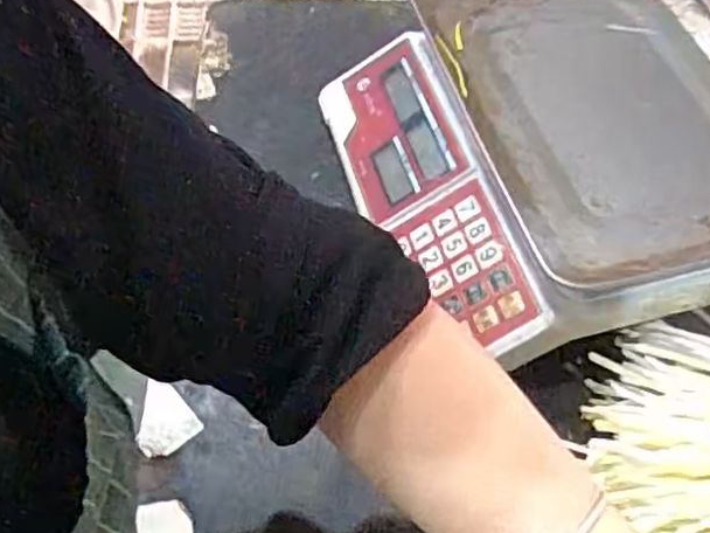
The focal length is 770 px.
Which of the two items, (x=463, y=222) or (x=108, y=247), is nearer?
(x=108, y=247)

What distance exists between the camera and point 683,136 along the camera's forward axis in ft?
1.805

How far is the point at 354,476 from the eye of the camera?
502 mm

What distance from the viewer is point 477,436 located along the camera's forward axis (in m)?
0.321

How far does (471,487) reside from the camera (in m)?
0.318

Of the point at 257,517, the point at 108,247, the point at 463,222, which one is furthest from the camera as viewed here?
the point at 463,222

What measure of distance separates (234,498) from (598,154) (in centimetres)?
34.5

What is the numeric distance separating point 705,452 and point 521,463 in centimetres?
20.0

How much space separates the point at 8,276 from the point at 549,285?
1.106ft

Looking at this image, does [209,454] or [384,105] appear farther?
[384,105]

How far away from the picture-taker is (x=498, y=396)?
333mm

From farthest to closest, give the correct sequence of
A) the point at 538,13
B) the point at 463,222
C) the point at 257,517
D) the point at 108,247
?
1. the point at 538,13
2. the point at 463,222
3. the point at 257,517
4. the point at 108,247

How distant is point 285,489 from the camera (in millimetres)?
501

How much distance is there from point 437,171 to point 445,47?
10.4 centimetres

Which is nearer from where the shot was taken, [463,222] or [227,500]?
[227,500]

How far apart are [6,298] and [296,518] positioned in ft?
1.027

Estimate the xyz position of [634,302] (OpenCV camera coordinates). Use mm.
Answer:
(185, 24, 498)

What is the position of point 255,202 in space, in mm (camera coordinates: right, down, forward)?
(-38, -24, 297)

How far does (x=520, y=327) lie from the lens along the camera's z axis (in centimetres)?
48.0

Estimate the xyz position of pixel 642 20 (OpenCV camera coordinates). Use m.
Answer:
(0.239, -0.204, 0.622)

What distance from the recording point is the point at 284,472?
1.665ft

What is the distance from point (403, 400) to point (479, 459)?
4.0 cm

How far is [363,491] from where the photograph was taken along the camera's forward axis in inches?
19.53
